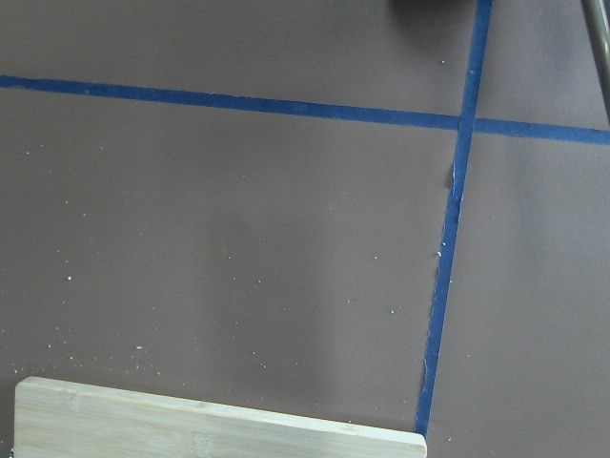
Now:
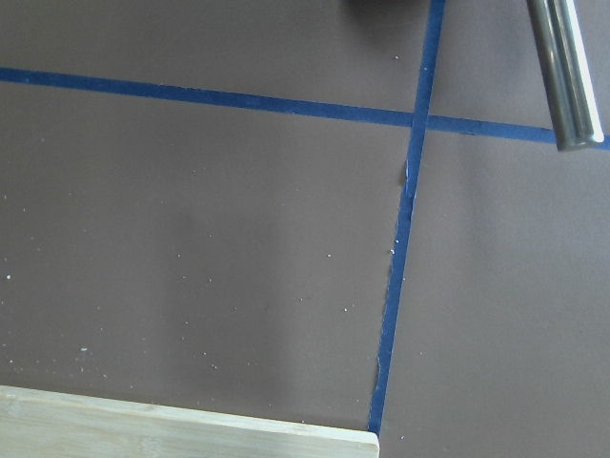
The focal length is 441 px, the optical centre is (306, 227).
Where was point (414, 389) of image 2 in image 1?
[461, 391]
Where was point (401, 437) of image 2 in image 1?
[448, 439]
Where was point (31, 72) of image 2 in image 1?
[91, 85]
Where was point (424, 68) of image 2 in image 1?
[471, 71]
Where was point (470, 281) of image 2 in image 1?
[518, 284]
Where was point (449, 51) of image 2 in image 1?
[496, 53]
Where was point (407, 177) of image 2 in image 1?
[454, 180]
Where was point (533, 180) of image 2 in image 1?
[583, 182]
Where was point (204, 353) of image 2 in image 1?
[253, 352]
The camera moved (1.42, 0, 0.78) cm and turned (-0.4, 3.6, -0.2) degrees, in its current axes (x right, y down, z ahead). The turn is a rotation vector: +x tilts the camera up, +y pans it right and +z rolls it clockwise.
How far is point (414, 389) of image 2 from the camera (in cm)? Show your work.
Match in image 1: (461, 391)
Lens distortion: small
Corrected for the turn = (461, 391) rotated by (0.4, -3.6, 0.2) degrees = (430, 385)
Parallax in x = 430 − 414 = 16 px
Pixels from centre = 430 − 306 = 124 px
Depth = (focal length × move right − pixels from centre × move ahead) / parallax = (441 × 1.42 − 124 × 0.78) / 16 = (626.22 − 96.72) / 16 = 529.5 / 16 = 33.1 cm
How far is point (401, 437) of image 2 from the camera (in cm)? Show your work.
Match in image 1: (448, 439)
Lens distortion: small
Corrected for the turn = (448, 439) rotated by (0.4, -3.6, 0.2) degrees = (417, 432)
Parallax in x = 417 − 401 = 16 px
Pixels from centre = 417 − 306 = 111 px
Depth = (focal length × move right − pixels from centre × move ahead) / parallax = (441 × 1.42 − 111 × 0.78) / 16 = (626.22 − 86.58) / 16 = 539.64 / 16 = 33.7 cm
